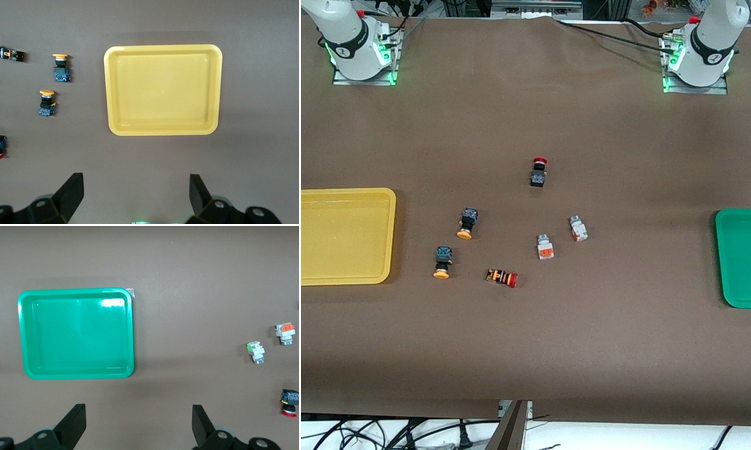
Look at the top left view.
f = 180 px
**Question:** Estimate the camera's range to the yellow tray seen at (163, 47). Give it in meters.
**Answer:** It's roughly 0.502 m from the lens.

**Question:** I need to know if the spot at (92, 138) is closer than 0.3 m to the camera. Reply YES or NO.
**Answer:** NO

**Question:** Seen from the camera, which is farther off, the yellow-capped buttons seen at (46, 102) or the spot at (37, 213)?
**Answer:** My answer is the yellow-capped buttons seen at (46, 102).

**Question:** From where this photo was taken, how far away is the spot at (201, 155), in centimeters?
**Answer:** I'd estimate 60.0 cm.

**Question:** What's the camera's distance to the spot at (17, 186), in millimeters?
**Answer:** Estimated at 649 mm.

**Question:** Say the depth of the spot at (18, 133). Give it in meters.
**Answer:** 0.601 m, roughly.

